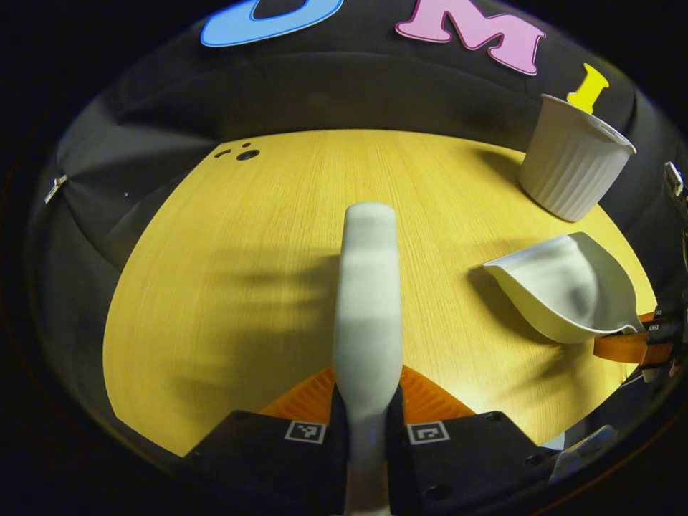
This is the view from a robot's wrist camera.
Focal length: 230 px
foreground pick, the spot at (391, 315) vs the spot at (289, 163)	the spot at (391, 315)
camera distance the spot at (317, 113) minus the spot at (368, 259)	12.2 in
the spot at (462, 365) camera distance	6.5 in
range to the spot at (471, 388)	5.9 in
